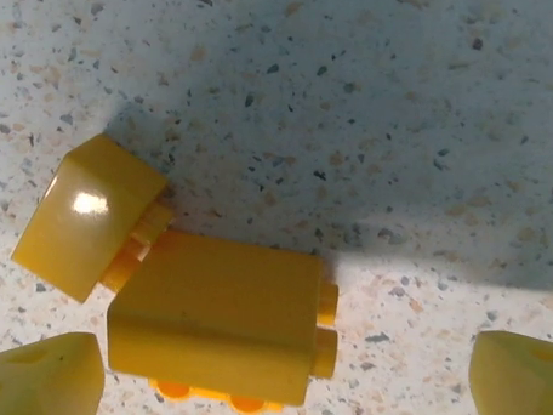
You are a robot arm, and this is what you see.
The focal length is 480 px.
Should I advise someone starting from the larger yellow lego at (218, 328) to search to the right in the image for the smaller yellow lego at (81, 219)?
no
After a horizontal flip of the picture, which one should I tell a viewer is the rightmost, the larger yellow lego at (218, 328) or the smaller yellow lego at (81, 219)?
the smaller yellow lego
